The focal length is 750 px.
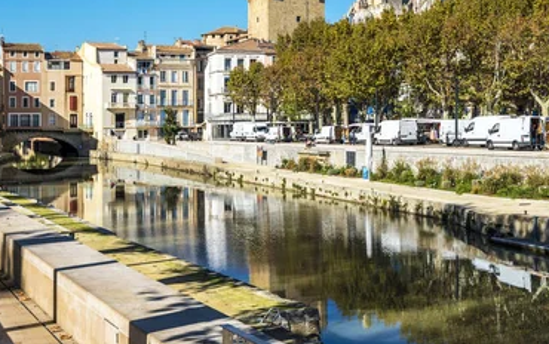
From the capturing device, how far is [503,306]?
18671mm

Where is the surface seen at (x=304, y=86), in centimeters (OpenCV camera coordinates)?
(275, -771, 6773)

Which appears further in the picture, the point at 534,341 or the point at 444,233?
the point at 444,233

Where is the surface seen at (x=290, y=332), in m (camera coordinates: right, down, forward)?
(0.25, 2.52, 11.93)

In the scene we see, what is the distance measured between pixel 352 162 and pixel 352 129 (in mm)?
18420

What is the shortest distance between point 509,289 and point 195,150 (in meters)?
52.0

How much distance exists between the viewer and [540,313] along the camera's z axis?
59.1ft

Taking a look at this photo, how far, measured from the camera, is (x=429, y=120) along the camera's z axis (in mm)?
55926

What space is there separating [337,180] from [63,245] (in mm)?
31324

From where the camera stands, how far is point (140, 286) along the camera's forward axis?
1020 cm

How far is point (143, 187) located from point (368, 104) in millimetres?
22199

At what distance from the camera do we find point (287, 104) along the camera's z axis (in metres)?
75.0

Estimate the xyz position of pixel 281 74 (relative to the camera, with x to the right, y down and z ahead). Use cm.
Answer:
(67, -958, 7394)

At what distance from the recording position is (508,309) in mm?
18405

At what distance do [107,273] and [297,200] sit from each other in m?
30.8

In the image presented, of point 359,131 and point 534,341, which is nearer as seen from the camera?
point 534,341

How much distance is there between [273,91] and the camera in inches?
2996

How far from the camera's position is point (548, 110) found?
167 ft

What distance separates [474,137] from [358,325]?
103 ft

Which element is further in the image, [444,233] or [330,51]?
[330,51]

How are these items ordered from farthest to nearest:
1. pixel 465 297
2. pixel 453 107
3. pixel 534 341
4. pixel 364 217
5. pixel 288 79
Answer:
pixel 288 79
pixel 453 107
pixel 364 217
pixel 465 297
pixel 534 341

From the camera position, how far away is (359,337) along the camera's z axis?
16281 millimetres

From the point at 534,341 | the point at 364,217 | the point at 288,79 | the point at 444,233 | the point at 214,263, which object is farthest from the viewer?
the point at 288,79
